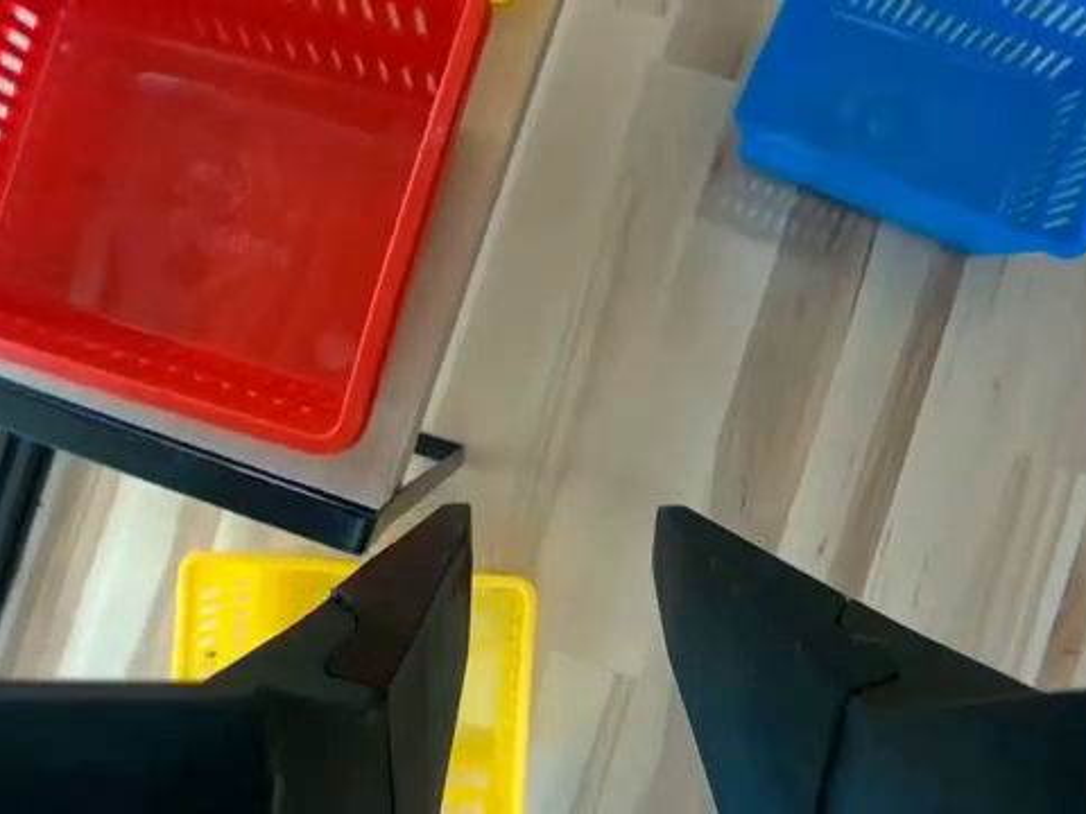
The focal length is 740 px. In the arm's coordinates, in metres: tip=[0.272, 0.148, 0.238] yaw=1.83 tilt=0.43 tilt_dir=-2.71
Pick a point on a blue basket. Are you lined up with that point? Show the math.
Blue basket: at (949, 111)
Where the gripper would land: (573, 488)
Error right in the image ≈ 0.188 m
Error up in the image ≈ 0.185 m
Image right, in the arm's axes = (cos(yaw), sin(yaw)) = (cos(1.83), sin(1.83)) = (-0.256, 0.967)
Image up, in the arm's axes = (-sin(yaw), cos(yaw)) = (-0.967, -0.256)
Move = error right × image right + error up × image up = 0.188 × (-0.256, 0.967) + 0.185 × (-0.967, -0.256) = (-0.227, 0.134) m
New position = tip + move = (0.272, 0.148) + (-0.227, 0.134) = (0.045, 0.282) m
Length of the move = √((-0.227)² + 0.134²) = 0.264 m
Lined up (within 0.02 m)? 0.264 ≥ 0.02, so no
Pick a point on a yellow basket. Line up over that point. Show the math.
Yellow basket: at (250, 589)
Where the gripper would land: (573, 488)
Error right in the image ≈ -0.157 m
Error up in the image ≈ -0.047 m
Image right, in the arm's axes = (cos(yaw), sin(yaw)) = (cos(1.83), sin(1.83)) = (-0.256, 0.967)
Image up, in the arm's axes = (-sin(yaw), cos(yaw)) = (-0.967, -0.256)
Move = error right × image right + error up × image up = -0.157 × (-0.256, 0.967) + (-0.047) × (-0.967, -0.256) = (0.086, -0.140) m
New position = tip + move = (0.272, 0.148) + (0.086, -0.140) = (0.358, 0.008) m
Length of the move = √(0.086² + (-0.140)²) = 0.164 m
Lined up before the move (within 0.02 m)? 0.164 ≥ 0.02, so no
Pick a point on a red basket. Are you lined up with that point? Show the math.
Red basket: at (109, 184)
Where the gripper would land: (573, 488)
Error right in the image ≈ -0.141 m
Error up in the image ≈ 0.099 m
Image right, in the arm's axes = (cos(yaw), sin(yaw)) = (cos(1.83), sin(1.83)) = (-0.256, 0.967)
Image up, in the arm's axes = (-sin(yaw), cos(yaw)) = (-0.967, -0.256)
Move = error right × image right + error up × image up = -0.141 × (-0.256, 0.967) + 0.099 × (-0.967, -0.256) = (-0.060, -0.162) m
New position = tip + move = (0.272, 0.148) + (-0.060, -0.162) = (0.212, -0.014) m
Length of the move = √((-0.060)² + (-0.162)²) = 0.173 m
Lined up (within 0.02 m)? 0.173 ≥ 0.02, so no
